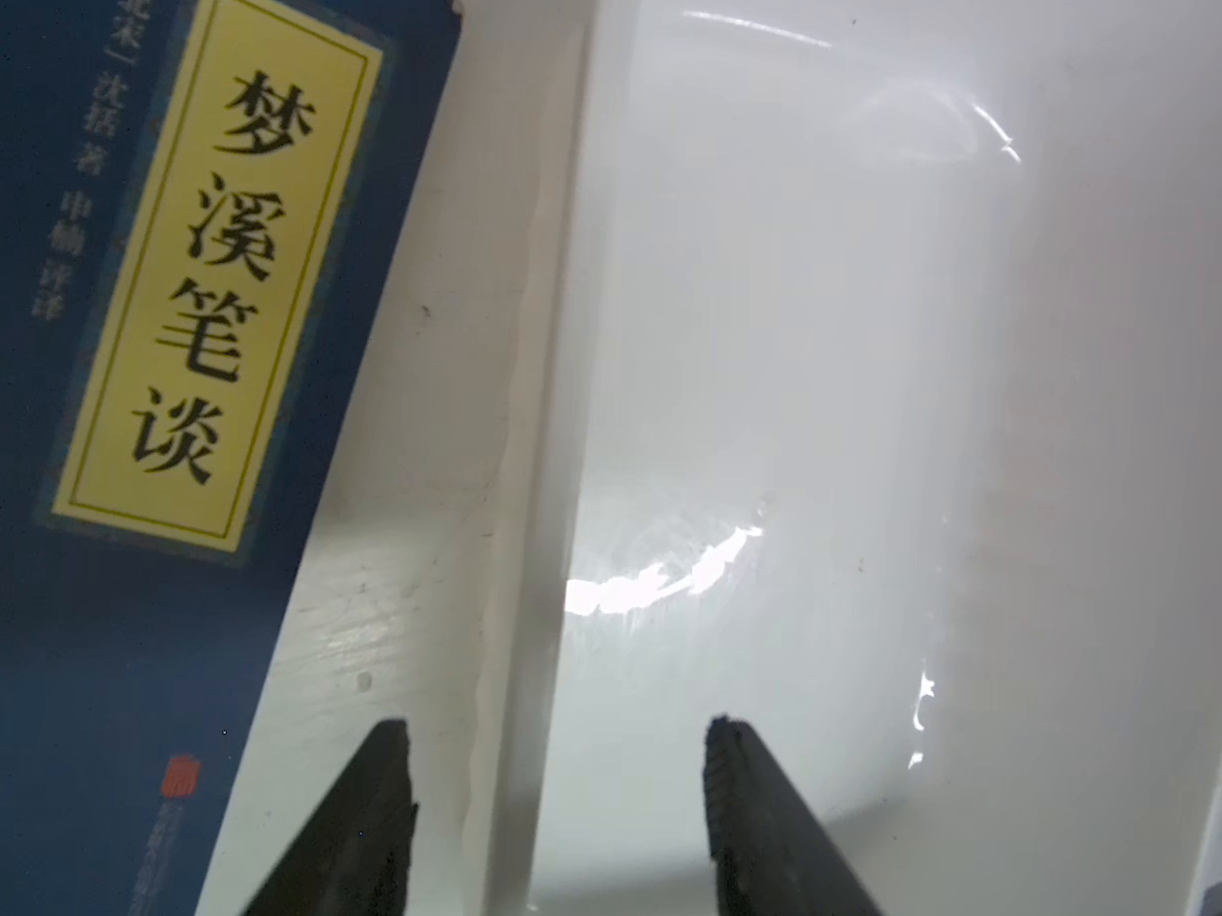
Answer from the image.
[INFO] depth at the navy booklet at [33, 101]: 0.108 m.
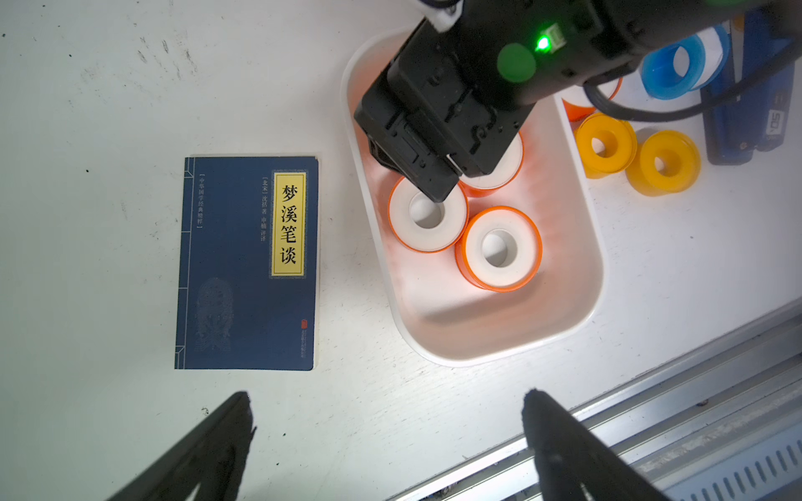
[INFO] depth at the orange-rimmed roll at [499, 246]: 0.268 m.
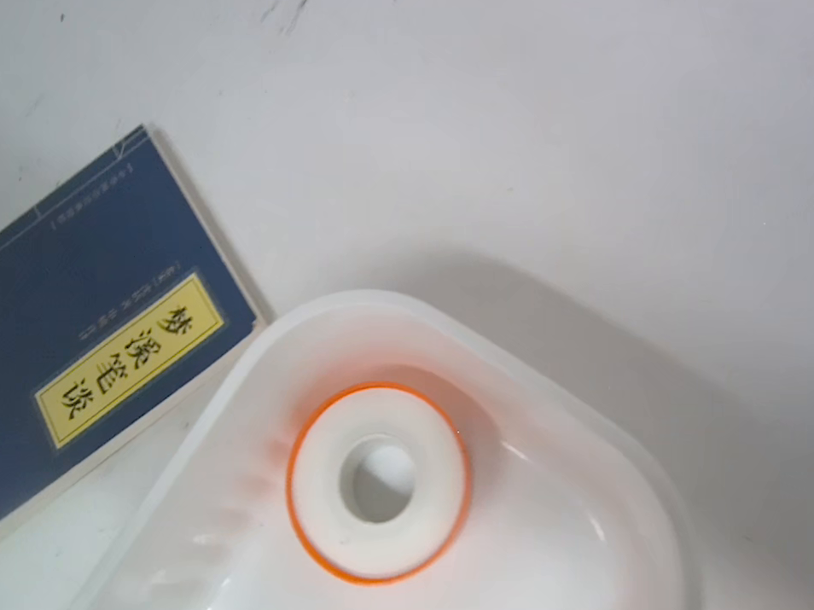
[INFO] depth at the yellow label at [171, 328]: 0.266 m.
